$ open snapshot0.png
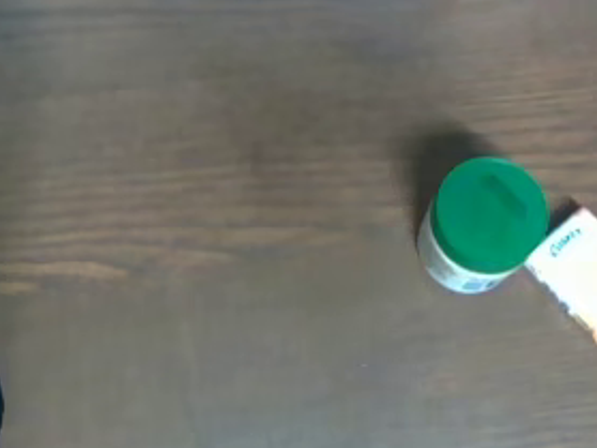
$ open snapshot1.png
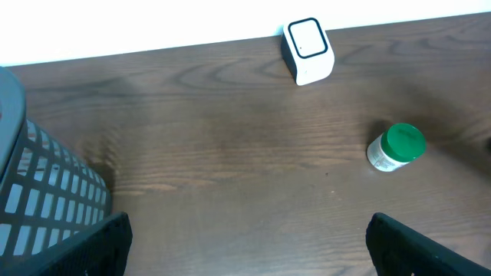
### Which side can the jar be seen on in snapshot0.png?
right

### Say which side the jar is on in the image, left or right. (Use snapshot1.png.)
right

